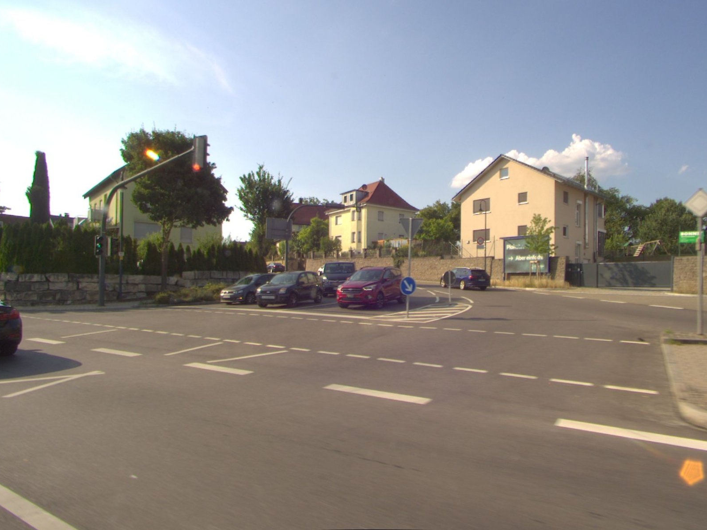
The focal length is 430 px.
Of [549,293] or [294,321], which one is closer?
[294,321]

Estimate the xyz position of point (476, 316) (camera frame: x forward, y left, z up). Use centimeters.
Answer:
(1451, -418, -169)

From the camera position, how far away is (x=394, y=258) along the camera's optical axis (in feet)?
153

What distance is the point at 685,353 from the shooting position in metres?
7.61

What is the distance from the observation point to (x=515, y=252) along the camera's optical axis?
3315 centimetres

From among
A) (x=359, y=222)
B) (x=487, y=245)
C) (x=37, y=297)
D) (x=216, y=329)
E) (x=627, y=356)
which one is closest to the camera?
(x=627, y=356)

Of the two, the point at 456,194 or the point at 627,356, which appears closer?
the point at 627,356

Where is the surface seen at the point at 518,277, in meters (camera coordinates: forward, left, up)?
(33.11, -12.87, -0.90)

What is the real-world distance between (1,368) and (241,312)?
31.2 feet

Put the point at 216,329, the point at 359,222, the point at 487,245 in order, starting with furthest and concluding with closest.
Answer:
the point at 359,222, the point at 487,245, the point at 216,329

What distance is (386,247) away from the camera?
49.8 m

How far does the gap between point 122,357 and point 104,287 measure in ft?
51.2

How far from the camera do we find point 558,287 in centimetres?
2796

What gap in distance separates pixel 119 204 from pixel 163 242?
16510mm

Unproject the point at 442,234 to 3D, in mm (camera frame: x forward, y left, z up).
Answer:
(53214, -11098, 3622)

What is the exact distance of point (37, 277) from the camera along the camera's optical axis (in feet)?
76.7

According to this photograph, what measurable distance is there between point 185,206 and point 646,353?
22184mm

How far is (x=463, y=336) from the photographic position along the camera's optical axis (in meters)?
10.2

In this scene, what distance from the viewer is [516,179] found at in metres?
38.6

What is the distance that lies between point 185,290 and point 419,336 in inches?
648

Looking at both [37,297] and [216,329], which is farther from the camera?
[37,297]

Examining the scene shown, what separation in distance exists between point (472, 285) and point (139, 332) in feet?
67.6

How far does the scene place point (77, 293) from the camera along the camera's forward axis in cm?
2363
